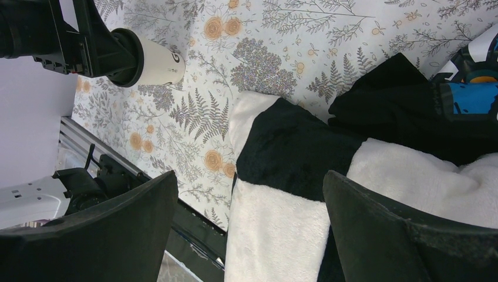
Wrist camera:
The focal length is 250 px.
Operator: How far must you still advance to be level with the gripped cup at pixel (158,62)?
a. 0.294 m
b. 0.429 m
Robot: a
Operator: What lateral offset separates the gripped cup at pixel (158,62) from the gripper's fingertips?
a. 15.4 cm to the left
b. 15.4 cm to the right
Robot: a
